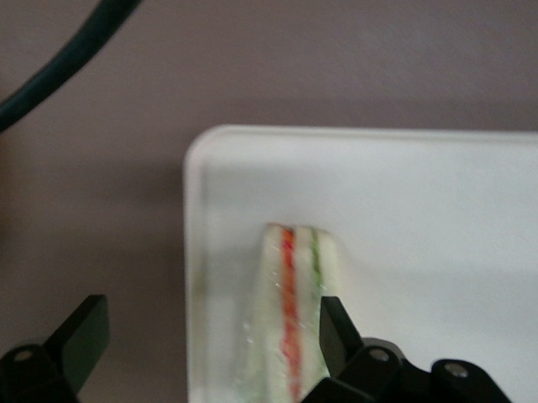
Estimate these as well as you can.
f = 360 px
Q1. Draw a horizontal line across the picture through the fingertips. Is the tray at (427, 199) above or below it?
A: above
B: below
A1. A

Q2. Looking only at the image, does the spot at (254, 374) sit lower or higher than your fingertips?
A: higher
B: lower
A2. B

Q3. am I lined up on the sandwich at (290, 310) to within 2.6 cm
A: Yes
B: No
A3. B

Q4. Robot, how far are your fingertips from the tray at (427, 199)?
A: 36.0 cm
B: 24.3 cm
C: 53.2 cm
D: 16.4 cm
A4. D

